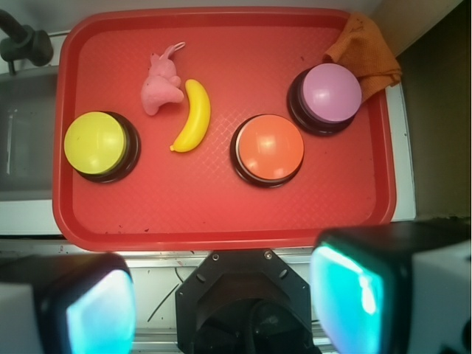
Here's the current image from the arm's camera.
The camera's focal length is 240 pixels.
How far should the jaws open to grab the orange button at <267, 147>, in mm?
81

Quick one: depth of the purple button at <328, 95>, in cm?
26.6

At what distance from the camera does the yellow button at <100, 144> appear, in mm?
262

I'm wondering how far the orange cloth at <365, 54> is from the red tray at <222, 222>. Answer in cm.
25.3

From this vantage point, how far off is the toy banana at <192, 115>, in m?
0.280

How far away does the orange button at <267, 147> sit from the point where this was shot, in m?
0.262

